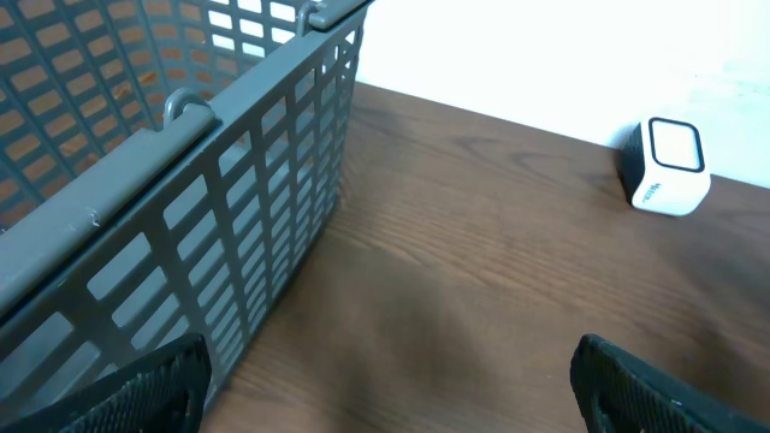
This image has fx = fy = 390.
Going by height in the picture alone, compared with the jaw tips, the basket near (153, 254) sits higher.
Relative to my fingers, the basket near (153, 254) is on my left.
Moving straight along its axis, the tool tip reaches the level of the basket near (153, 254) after 2.3in.
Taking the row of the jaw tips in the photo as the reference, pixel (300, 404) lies below it.
